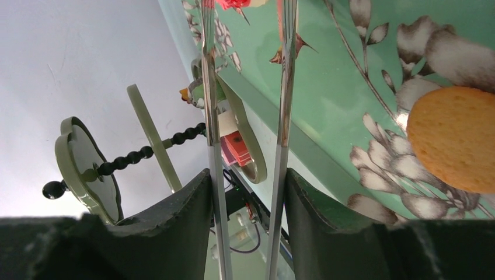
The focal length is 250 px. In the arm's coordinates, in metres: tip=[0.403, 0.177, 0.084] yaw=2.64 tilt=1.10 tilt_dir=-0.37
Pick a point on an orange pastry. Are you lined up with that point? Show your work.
Orange pastry: pixel (452, 140)
Spot straight below the gripper: (344, 124)
Error right in the image ≈ 0.049 m
Error up in the image ≈ 0.052 m (measured parallel to the ground, though from here the point appears below the landing spot)
Image right, in the arm's axes = (cos(yaw), sin(yaw)) = (cos(2.64), sin(2.64)) = (-0.877, 0.481)
Image up, in the arm's axes = (-sin(yaw), cos(yaw)) = (-0.481, -0.877)
Move = error right · image right + error up · image up = 0.049 · (-0.877, 0.481) + 0.052 · (-0.481, -0.877) = (-0.068, -0.022) m
Target = tip + move = (0.403, 0.177) + (-0.068, -0.022) = (0.335, 0.155) m
Distance to move = √((-0.068)² + (-0.022)²) = 0.071 m
Lined up (within 0.02 m)? 0.071 ≥ 0.02, so no
